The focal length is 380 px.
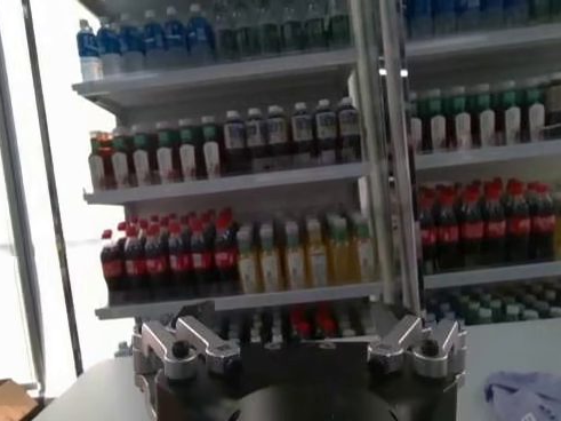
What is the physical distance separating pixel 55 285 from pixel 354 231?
151.6cm

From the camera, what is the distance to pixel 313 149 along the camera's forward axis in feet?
3.84

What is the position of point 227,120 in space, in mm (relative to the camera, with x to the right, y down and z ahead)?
(-161, -273, 1145)

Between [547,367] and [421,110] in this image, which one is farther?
[421,110]

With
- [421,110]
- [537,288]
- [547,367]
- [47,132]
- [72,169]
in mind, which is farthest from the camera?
[72,169]

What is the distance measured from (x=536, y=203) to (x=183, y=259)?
1079 millimetres

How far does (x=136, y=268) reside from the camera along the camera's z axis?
1.14m

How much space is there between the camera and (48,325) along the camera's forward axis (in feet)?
5.99

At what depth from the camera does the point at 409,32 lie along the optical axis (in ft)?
3.86

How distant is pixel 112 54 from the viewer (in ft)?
3.78

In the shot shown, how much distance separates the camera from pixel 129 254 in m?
1.14

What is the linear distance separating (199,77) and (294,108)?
303mm

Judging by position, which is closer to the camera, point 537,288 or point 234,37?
point 234,37

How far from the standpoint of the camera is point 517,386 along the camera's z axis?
0.46 metres

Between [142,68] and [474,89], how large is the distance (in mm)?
1032

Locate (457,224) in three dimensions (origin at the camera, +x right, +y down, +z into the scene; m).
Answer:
(0.539, 0.043, 1.149)

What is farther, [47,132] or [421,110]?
[421,110]

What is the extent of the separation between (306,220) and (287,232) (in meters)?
0.11

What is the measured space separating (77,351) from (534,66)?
6.050 ft

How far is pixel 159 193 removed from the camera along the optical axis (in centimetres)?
115.1

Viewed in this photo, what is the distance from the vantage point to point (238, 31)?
1147 mm

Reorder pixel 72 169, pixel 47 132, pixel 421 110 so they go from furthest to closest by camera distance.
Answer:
pixel 72 169
pixel 421 110
pixel 47 132

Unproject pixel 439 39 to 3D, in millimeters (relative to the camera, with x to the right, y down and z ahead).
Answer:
(486, -522, 1154)
